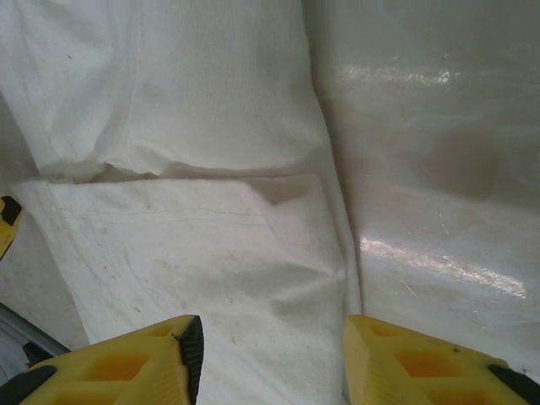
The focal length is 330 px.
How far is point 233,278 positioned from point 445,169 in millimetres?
104

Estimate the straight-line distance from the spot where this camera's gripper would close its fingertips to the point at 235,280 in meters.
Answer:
0.072

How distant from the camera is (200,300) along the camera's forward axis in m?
0.187

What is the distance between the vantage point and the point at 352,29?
10.4cm

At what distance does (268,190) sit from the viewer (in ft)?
0.414

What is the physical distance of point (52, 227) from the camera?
0.844ft

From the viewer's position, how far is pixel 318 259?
13.3 cm

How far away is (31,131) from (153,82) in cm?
14.9

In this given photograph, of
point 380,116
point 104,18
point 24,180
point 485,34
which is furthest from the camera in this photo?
point 24,180

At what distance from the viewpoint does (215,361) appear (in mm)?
211

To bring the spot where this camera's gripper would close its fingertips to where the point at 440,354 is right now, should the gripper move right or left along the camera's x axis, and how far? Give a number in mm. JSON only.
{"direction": "right", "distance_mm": 35}

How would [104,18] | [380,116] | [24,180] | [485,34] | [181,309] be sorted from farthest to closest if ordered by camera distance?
[24,180]
[181,309]
[104,18]
[380,116]
[485,34]

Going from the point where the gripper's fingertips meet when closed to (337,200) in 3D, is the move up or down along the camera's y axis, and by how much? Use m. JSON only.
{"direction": "up", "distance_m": 0.038}

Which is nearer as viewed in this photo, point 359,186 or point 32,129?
point 359,186

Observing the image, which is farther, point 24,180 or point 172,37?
point 24,180

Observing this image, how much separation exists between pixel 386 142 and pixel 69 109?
0.544ft

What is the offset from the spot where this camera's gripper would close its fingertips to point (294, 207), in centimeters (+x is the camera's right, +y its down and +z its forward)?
(0.8, -3.5, 3.1)

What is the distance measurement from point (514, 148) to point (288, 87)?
0.071 meters

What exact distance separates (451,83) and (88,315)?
0.341 m

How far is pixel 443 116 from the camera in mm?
101

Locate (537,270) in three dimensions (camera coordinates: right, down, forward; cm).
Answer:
(8.6, 2.1, 10.6)

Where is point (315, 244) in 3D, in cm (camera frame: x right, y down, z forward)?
(1.8, 1.5, 12.9)

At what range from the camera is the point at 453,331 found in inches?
5.11

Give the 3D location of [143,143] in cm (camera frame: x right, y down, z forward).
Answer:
(-5.6, -2.8, 14.6)

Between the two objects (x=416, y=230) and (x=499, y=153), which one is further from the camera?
(x=416, y=230)

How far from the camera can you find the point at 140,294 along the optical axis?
0.750ft

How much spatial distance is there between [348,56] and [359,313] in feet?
0.341
